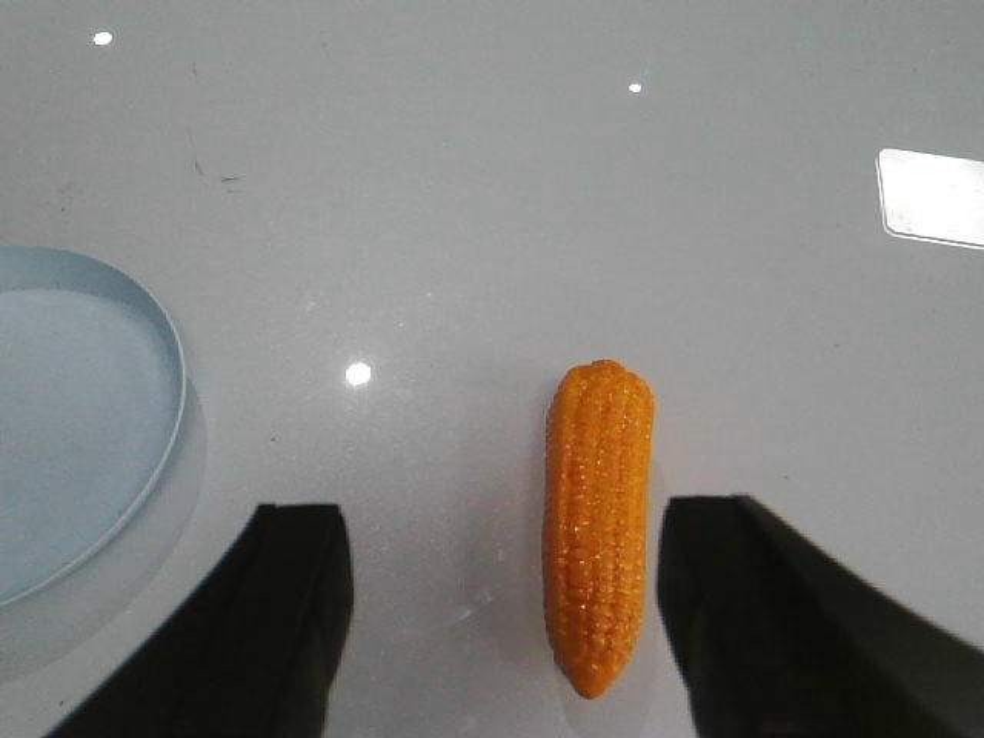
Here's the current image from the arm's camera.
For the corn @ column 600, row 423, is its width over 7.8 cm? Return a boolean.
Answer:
False
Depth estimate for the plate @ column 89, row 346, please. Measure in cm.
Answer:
Roughly 37.9 cm.
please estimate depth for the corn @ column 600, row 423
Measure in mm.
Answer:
Depth: 315 mm.
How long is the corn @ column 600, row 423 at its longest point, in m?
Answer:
Looks like 0.135 m.
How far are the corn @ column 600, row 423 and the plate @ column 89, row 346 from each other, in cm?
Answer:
roughly 25.5 cm
